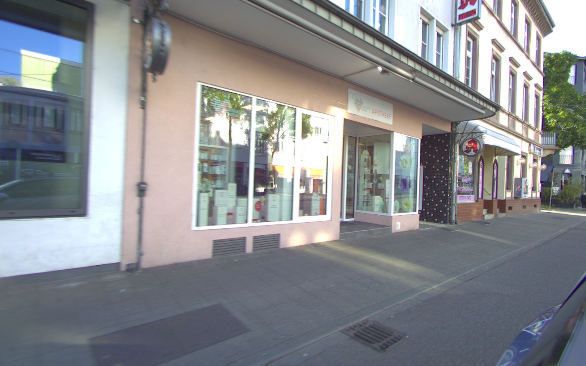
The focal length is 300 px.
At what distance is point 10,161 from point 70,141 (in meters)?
0.63

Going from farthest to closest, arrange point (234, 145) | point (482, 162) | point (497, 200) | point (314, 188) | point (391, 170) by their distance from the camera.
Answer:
point (497, 200), point (482, 162), point (391, 170), point (314, 188), point (234, 145)

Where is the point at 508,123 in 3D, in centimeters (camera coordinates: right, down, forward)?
(1078, -264, 1488)

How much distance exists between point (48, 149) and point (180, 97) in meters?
1.77

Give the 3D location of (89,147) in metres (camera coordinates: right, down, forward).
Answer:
(-2.52, -0.39, 3.82)

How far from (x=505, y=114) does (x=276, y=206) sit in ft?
46.6

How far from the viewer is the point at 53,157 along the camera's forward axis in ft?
12.6

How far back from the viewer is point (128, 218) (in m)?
4.10

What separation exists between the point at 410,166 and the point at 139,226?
300 inches

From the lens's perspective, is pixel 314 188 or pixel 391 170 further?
pixel 391 170

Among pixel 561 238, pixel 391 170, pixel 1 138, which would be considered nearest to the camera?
pixel 1 138

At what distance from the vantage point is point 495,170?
13.8 metres

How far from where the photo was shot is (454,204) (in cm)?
1073

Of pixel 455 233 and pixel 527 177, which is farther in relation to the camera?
pixel 527 177

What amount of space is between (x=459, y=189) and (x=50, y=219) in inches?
469

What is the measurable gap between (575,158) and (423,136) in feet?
114

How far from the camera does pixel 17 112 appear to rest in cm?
361

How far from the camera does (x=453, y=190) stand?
1086cm

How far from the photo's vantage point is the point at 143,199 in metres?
4.17

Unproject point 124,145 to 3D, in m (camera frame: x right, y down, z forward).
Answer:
(-2.23, -0.45, 4.09)

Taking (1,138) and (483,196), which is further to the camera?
(483,196)

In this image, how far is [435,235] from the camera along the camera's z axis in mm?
8279

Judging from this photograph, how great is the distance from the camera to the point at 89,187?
3816 mm
